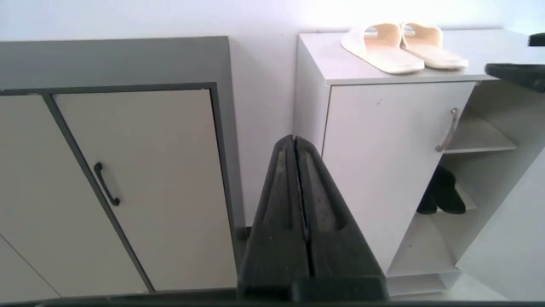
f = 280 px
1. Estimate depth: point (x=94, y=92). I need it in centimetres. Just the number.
38.6
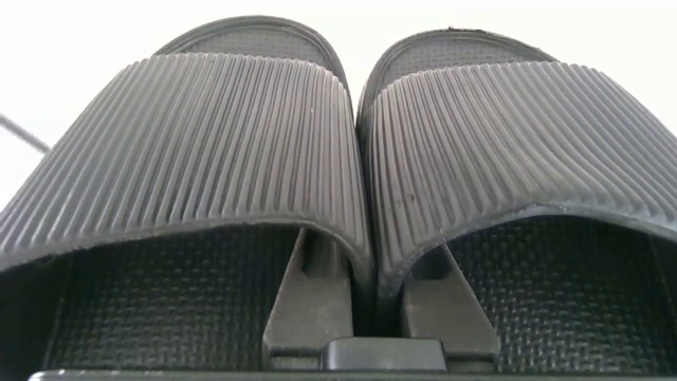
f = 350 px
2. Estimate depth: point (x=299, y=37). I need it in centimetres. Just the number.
12.9
